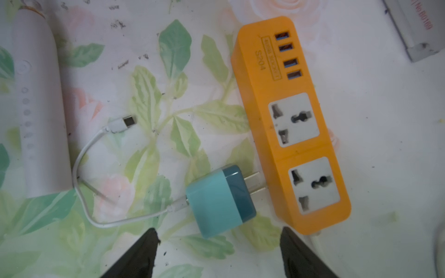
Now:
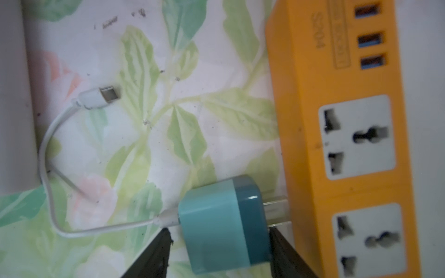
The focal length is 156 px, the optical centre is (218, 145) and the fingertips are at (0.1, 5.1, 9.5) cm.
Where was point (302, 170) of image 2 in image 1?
[265, 145]
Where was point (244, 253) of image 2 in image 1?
[237, 216]
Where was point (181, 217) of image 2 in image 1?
[189, 197]
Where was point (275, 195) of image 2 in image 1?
[253, 171]
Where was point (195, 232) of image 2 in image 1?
[200, 208]
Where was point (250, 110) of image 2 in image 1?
[228, 114]
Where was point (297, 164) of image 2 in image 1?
[263, 144]
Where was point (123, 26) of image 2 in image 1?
[133, 66]
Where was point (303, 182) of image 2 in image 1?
[267, 153]
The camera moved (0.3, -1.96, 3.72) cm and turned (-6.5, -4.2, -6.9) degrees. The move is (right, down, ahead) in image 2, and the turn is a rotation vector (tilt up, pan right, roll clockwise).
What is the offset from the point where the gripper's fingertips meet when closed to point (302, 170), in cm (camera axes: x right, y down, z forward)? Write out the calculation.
Same point in image 1: (265, 145)
Lens distortion: small
With the camera's turn undone = (265, 145) rotated by (6.5, 4.2, 6.9) degrees = (279, 134)
Disparity in y = 134 - 170 = -36 px
Pixels from centre = 134 - 145 = -11 px
Depth = (focal length · move down - pixels from centre · move ahead) / disparity = (156 · (-1.96) - (-11) · 3.72) / (-36) = (-305.76 - (-40.92)) / (-36) = -264.84 / (-36) = 7.4 cm
Right of the camera = (x - centre x) · depth / focal length = (302 - 218) · 7.4 / 156 = 4.0 cm
Down from the camera = (y - centre y) · depth / focal length = (170 - 145) · 7.4 / 156 = 1.2 cm
From the fingertips = (right, down, depth) - fingertips = (4.0, 1.2, 7.4) - (0.1, 5.1, 9.5) = (3.9, -3.9, -2.1) cm
Would the fingertips close on that exact spot? no
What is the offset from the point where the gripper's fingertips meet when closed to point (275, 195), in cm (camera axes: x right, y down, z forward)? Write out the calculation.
Same point in image 1: (253, 171)
Lens distortion: small
With the camera's turn undone = (253, 171) rotated by (6.5, 4.2, 6.9) degrees = (262, 158)
Disparity in y = 158 - 195 = -37 px
Pixels from centre = 158 - 145 = 13 px
Depth = (focal length · move down - pixels from centre · move ahead) / disparity = (156 · (-1.96) - 13 · 3.72) / (-37) = (-305.76 - 48.36) / (-37) = -354.12 / (-37) = 9.6 cm
Right of the camera ≈ 3.5 cm
Down from the camera ≈ 2.9 cm
From the fingertips = (right, down, depth) - fingertips = (3.5, 2.9, 9.6) - (0.1, 5.1, 9.5) = (3.4, -2.2, 0.1) cm
Would the fingertips close on that exact spot? no
